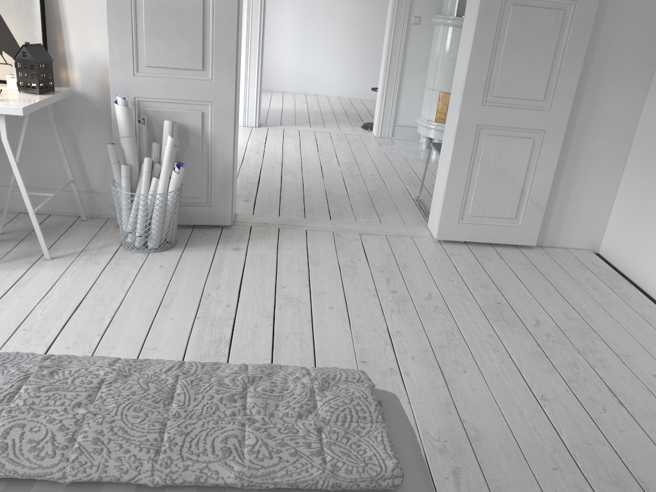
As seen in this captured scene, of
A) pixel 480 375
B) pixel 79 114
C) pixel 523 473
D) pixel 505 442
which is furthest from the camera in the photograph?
pixel 79 114

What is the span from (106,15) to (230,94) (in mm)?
732

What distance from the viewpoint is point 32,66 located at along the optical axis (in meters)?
2.97

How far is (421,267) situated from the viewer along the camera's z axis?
10.8 feet

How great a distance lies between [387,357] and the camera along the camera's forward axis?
239 cm

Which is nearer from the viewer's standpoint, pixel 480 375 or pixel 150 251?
pixel 480 375

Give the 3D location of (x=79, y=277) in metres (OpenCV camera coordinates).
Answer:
(-1.21, 0.16, 2.77)

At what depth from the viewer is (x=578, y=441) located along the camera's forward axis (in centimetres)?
202

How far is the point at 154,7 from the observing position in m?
2.95

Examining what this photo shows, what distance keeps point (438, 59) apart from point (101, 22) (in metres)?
3.64

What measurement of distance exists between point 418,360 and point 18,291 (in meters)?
1.83

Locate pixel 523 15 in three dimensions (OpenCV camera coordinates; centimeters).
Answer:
(108, -126, 313)

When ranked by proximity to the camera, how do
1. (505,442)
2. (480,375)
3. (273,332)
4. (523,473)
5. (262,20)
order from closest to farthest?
1. (523,473)
2. (505,442)
3. (480,375)
4. (273,332)
5. (262,20)

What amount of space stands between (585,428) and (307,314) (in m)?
1.24

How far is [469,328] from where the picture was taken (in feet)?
8.81

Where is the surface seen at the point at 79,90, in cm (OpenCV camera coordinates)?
(-141, -87, 321)

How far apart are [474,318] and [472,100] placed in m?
1.31

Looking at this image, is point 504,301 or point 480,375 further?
point 504,301

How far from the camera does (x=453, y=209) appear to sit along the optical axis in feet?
11.7

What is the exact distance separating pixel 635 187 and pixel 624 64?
73cm

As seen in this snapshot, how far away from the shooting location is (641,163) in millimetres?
3429

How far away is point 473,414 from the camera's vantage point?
2099mm

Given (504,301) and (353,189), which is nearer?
(504,301)
